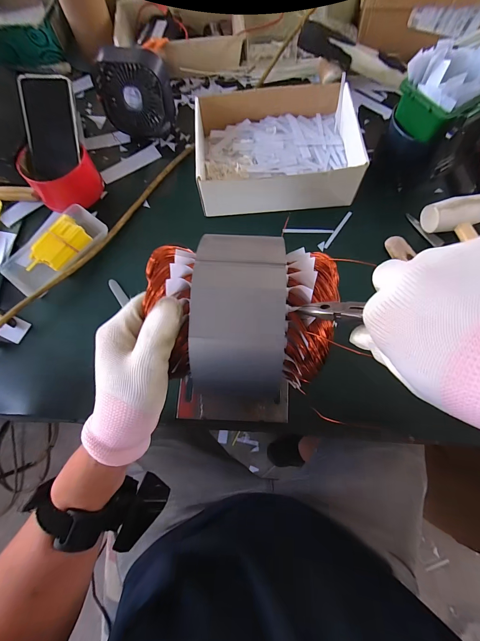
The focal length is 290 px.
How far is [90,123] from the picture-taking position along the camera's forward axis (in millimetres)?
589

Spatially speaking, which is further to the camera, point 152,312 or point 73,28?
point 73,28

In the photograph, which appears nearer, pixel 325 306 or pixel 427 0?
pixel 325 306

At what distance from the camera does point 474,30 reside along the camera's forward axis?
55.4cm

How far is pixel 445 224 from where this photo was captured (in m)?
0.426

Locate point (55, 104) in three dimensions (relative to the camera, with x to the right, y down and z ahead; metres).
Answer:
(-0.278, -0.326, 0.442)

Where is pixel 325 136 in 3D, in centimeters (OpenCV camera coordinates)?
(14.1, -30.5, 48.6)

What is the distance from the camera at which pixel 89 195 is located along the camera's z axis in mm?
483

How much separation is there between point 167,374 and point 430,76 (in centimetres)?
49.9

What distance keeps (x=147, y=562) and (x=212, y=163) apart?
0.609 metres

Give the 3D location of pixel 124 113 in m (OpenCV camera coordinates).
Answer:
(-0.201, -0.362, 0.513)

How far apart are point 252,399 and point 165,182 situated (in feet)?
1.314

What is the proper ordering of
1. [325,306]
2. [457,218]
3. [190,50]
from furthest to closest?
[190,50] → [457,218] → [325,306]

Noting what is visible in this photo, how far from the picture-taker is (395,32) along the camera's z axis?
0.572 m

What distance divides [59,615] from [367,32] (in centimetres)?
96.0

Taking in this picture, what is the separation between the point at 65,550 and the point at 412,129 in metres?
0.642

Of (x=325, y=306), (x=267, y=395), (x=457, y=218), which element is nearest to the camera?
(x=325, y=306)

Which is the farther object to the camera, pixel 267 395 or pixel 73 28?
pixel 73 28

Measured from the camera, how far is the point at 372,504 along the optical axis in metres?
0.497

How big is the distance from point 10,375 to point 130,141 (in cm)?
46.0

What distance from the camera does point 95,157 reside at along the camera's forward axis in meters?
0.555

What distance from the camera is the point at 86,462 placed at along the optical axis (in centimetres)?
23.2

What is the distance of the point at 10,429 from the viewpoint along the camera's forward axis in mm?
1136
